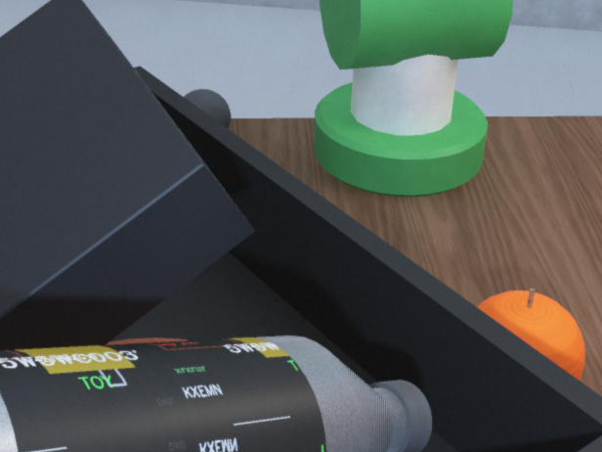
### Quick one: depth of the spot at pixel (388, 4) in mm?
Approximately 574 millimetres

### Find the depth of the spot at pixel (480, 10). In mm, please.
Approximately 590 millimetres

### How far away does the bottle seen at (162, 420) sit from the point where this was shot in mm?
Approximately 264 millimetres

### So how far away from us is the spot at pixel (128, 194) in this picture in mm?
Approximately 353 millimetres

